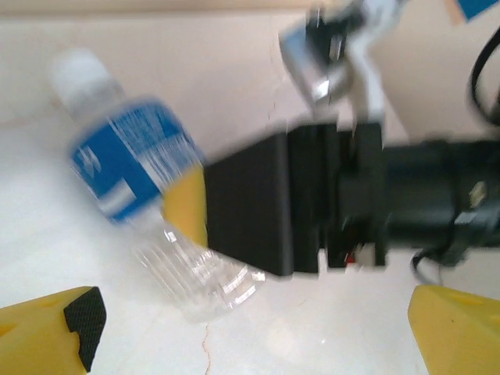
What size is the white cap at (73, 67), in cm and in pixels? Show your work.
Actual size: about 3.0 cm
Edges: (64, 52), (88, 91)
Size in the image = sqrt((88 - 64)^2 + (91 - 52)^2) = 46 px
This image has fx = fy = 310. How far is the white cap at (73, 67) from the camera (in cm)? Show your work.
Depth = focal length * actual size / size in the image = 310 * 3.0 / 46 = 20.2 cm
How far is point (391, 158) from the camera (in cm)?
13.6
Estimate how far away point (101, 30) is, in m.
0.224
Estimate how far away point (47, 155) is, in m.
0.178
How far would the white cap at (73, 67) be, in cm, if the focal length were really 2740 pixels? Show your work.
Depth = focal length * actual size / size in the image = 2740 * 3.0 / 46 = 178.7 cm
